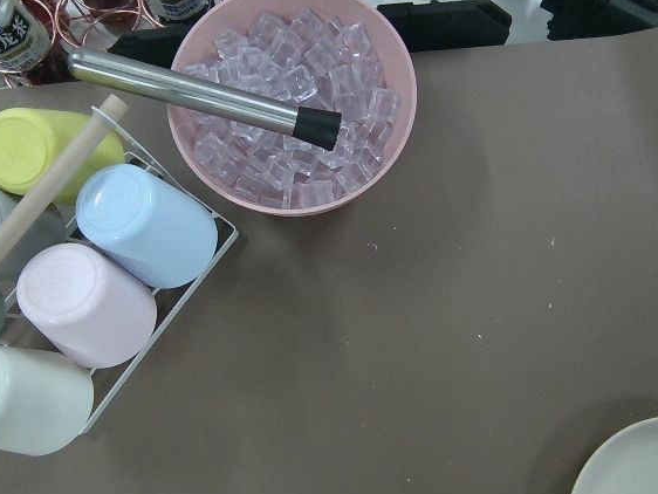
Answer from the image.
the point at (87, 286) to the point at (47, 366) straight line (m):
0.072
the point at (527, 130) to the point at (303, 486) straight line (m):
0.388
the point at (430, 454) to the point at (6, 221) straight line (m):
0.370
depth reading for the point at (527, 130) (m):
0.525
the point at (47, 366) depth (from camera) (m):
0.369
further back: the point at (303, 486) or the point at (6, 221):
point at (303, 486)
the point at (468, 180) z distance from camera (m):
0.517
